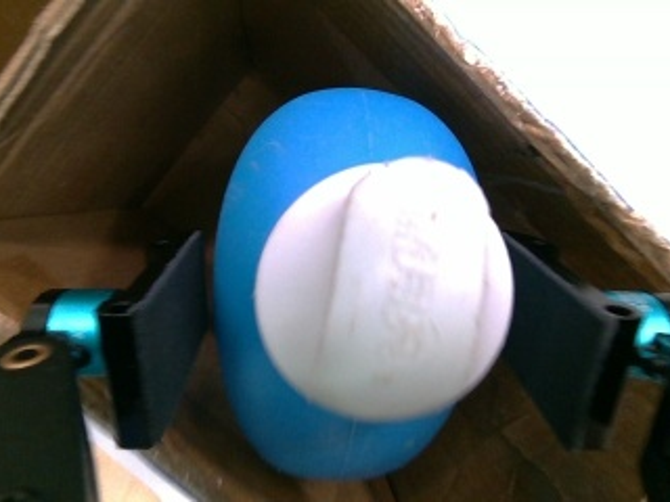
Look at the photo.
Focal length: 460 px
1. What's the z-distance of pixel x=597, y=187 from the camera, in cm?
8.6cm
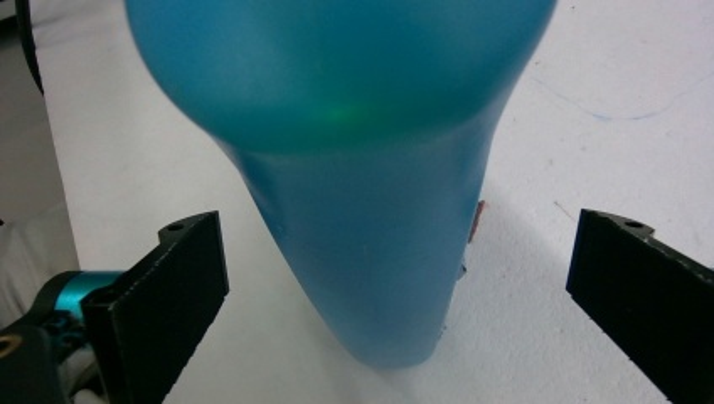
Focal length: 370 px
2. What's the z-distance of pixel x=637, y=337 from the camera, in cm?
7.5cm
